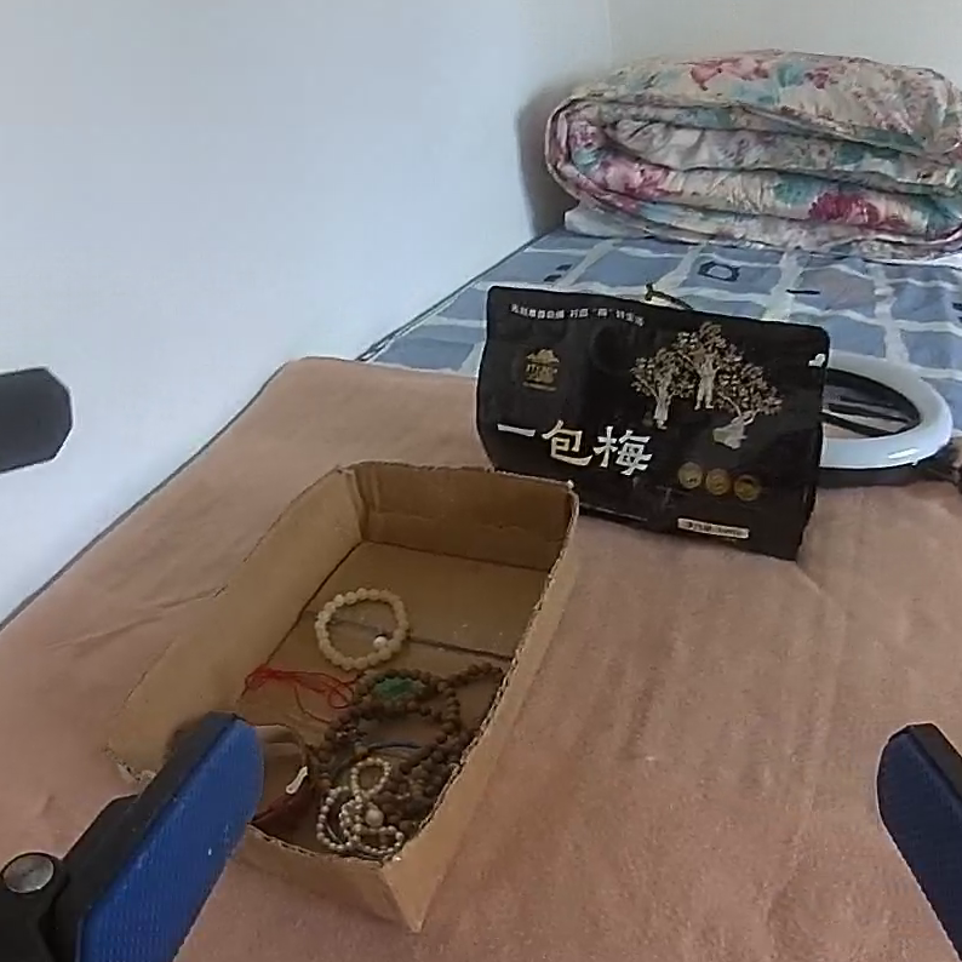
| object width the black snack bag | 5.7 in. |
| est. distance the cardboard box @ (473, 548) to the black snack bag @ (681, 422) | 6.2 in. |
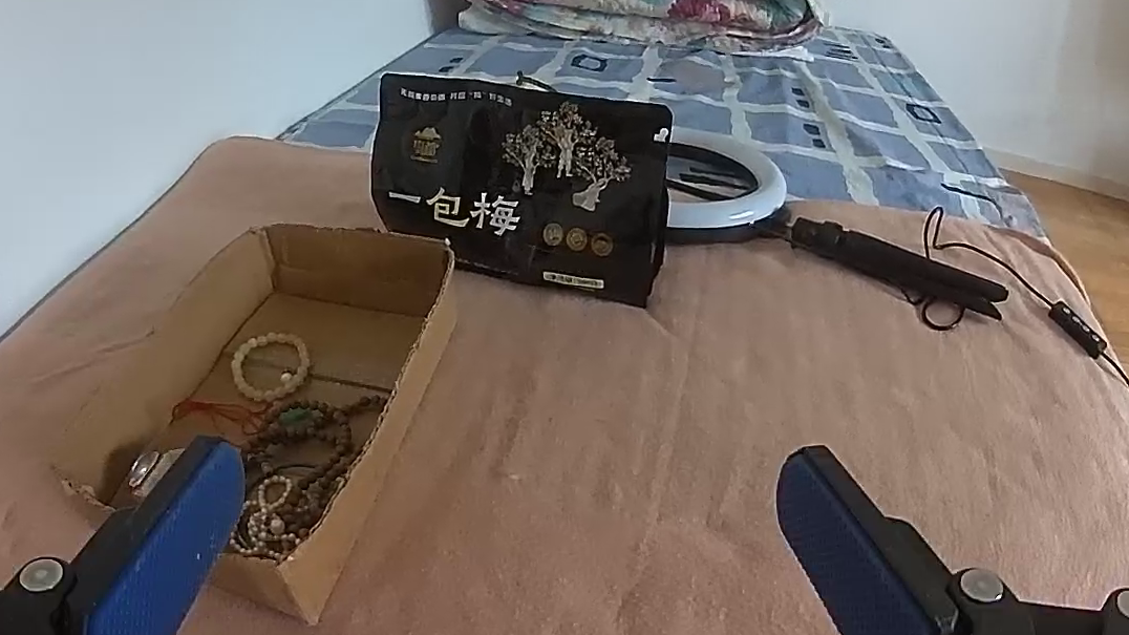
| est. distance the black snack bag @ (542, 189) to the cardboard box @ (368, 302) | 6.1 in. |
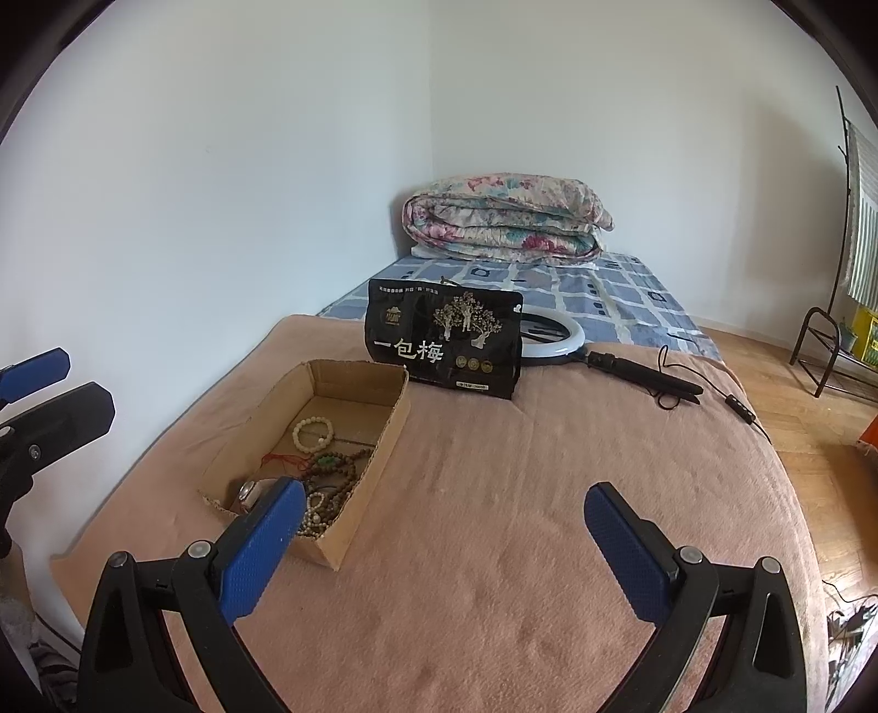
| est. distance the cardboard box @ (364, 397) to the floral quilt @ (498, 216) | 35.4 in. |
